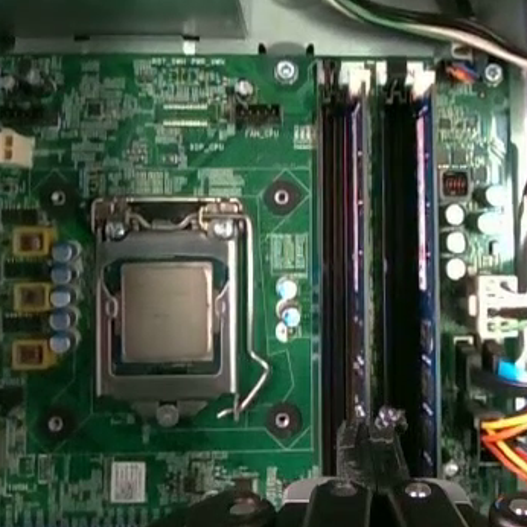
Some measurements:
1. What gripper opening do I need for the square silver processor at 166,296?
In reality, the square silver processor at 166,296 is 2.9 cm wide.
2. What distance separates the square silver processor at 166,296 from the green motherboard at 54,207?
Taking depth into account, the square silver processor at 166,296 and the green motherboard at 54,207 are 4.9 cm apart.
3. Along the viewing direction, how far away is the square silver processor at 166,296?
Looking through the camera, the square silver processor at 166,296 is about 19.8 cm away.
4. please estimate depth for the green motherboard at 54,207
The distance between the lens and the green motherboard at 54,207 is 20.3 cm.
